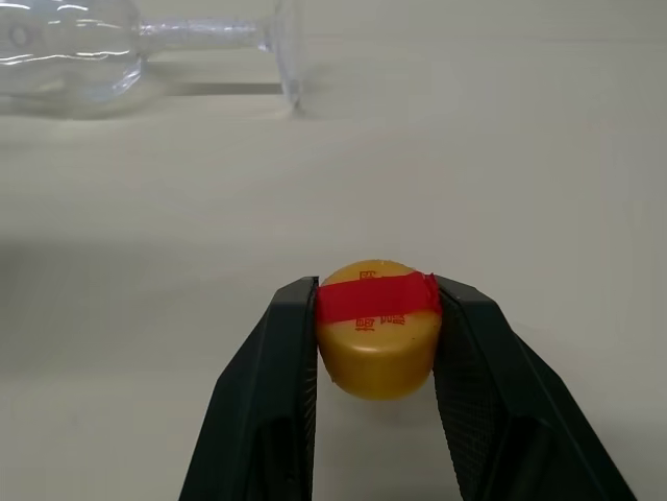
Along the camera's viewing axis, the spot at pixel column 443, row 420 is 8 centimeters out.
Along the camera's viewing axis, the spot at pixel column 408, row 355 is 8 centimeters out.
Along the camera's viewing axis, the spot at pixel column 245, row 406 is 6 centimeters out.
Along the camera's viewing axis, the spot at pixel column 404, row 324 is 8 centimeters out.
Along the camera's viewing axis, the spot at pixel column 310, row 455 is 7 centimeters out.
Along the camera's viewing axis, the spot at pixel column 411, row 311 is 8 centimeters out.
